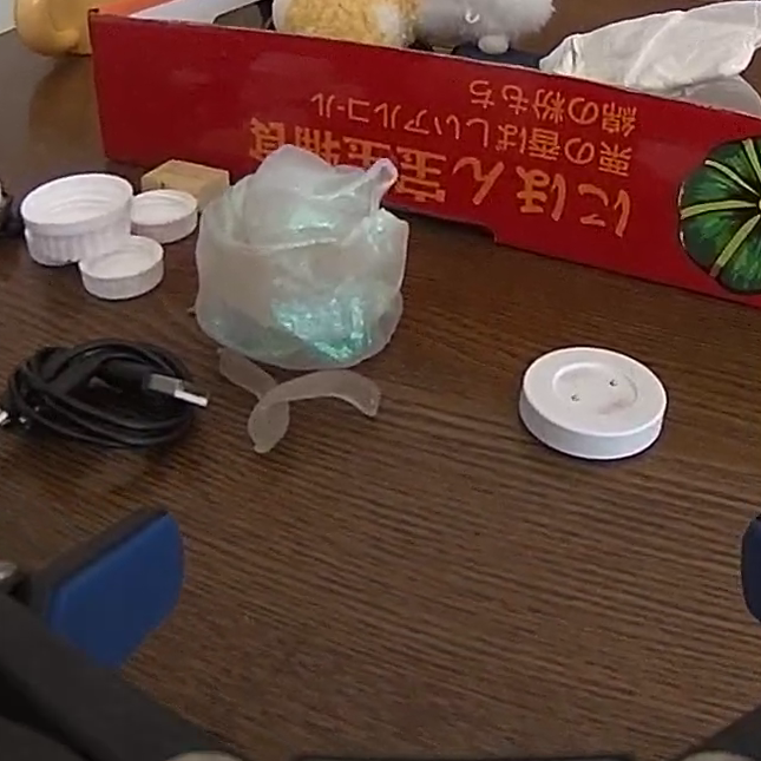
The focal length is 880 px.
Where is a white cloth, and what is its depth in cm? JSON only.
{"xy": [656, 53], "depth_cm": 32.3}
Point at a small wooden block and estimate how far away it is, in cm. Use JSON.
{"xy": [178, 176], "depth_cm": 33.9}
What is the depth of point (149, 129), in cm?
35.9
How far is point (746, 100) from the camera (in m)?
0.318
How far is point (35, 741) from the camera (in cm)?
5.5
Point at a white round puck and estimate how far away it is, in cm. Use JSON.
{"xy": [591, 405], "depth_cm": 23.5}
